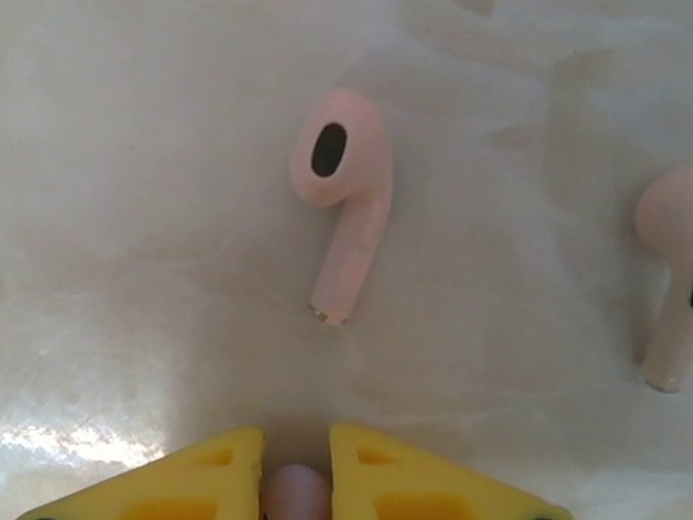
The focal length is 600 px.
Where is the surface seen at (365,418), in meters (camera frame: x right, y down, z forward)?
(0.003, 0.025, 0.095)

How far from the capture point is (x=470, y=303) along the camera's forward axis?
92mm

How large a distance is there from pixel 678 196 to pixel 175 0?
74 mm

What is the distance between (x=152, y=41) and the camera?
8.2 centimetres

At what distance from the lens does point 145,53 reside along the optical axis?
0.270ft

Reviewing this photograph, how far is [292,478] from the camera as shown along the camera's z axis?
92mm

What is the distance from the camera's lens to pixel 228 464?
7.8cm

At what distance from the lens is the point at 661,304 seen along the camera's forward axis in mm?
93

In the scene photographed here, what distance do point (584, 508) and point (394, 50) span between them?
0.253ft

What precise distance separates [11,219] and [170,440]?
43 millimetres

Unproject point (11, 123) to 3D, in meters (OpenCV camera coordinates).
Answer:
(-0.050, -0.020, 0.084)

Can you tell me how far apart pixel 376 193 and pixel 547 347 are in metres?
0.036

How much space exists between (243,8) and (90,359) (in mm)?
58

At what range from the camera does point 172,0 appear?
8.1 centimetres

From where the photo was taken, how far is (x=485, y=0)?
8.2 centimetres

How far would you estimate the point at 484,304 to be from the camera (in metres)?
0.092

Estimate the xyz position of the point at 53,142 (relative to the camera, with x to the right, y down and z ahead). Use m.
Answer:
(-0.043, -0.017, 0.084)

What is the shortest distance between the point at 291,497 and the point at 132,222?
0.156 ft
